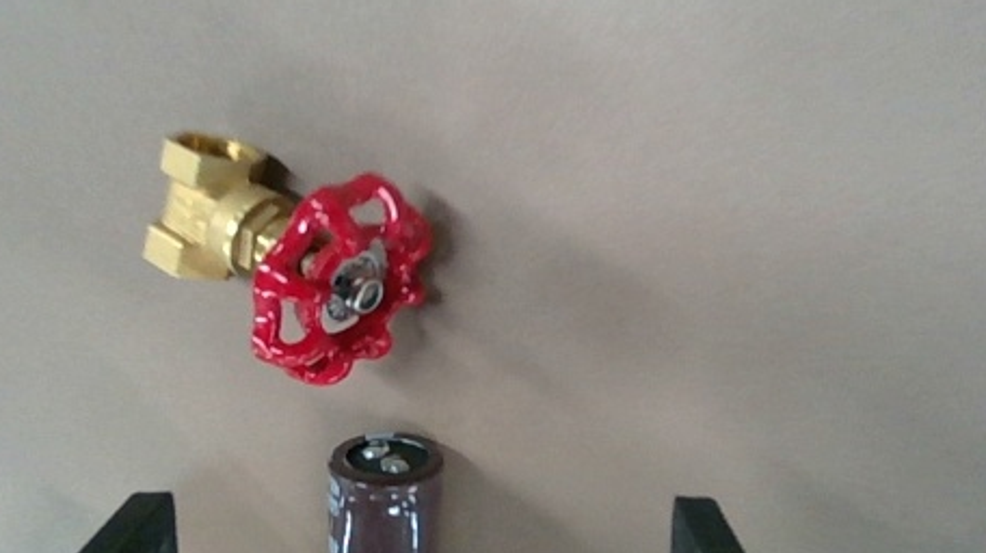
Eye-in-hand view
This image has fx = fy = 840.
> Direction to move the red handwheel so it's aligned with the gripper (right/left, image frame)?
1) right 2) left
1
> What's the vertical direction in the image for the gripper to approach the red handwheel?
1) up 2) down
1
